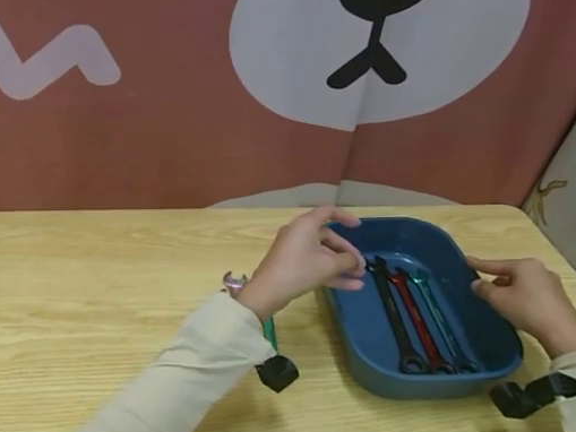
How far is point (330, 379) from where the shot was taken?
0.570 m

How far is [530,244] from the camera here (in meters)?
0.779

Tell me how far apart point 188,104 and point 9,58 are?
0.213 metres

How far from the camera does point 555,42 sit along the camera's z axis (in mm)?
660

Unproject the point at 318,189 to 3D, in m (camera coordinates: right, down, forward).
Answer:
(0.041, -0.042, 0.784)

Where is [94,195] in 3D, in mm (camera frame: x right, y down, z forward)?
(-269, -31, 712)

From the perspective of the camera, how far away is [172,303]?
62.9cm

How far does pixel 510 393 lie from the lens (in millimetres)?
499

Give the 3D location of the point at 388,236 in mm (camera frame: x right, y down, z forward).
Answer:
(123, 29, 711)

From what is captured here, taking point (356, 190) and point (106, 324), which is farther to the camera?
point (356, 190)

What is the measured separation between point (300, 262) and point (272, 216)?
0.295 meters

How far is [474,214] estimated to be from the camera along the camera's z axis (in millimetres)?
828

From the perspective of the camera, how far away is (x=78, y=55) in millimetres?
564

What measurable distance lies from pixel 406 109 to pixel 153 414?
0.513 m

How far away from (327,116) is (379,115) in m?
0.068

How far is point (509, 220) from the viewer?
0.821 meters

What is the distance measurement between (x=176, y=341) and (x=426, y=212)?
519mm

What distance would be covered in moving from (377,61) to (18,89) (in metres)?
0.422

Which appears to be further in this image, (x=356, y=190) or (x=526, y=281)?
(x=356, y=190)

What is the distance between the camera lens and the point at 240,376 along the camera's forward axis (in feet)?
1.410
